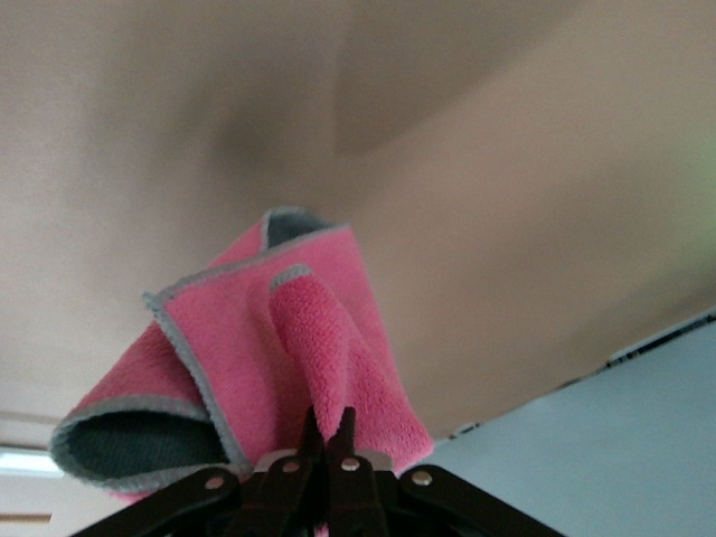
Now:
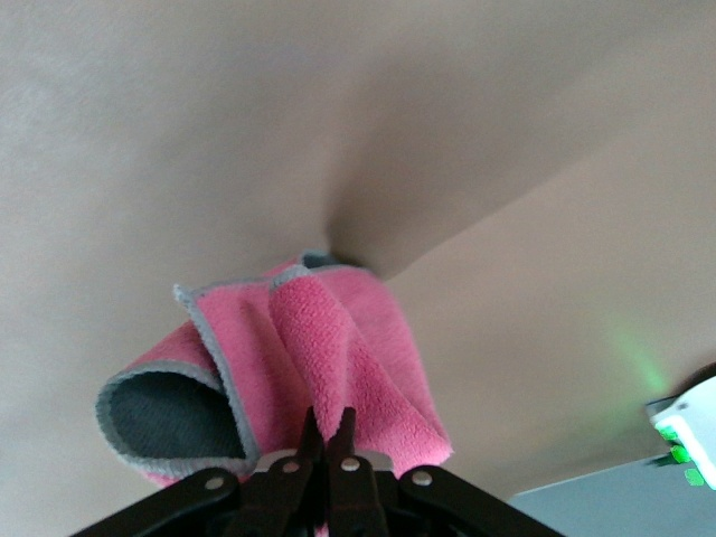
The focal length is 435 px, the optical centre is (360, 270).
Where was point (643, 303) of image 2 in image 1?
out of view
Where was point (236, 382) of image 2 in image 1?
moved
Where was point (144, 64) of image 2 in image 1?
out of view
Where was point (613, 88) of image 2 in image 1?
out of view
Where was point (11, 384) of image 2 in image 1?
[115, 280]
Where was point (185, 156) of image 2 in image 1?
out of view
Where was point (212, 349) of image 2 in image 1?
moved
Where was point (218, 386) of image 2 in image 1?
moved
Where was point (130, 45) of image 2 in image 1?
out of view
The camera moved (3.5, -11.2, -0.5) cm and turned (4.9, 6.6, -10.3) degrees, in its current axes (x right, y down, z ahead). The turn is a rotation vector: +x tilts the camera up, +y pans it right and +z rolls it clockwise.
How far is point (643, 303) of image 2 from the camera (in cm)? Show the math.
Match in image 1: out of view, so can't triangulate
Depth by eye ~ 36.6 cm
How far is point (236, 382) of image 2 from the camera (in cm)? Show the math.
Match in image 1: it moved, so can't triangulate
Depth by eye ~ 14.2 cm
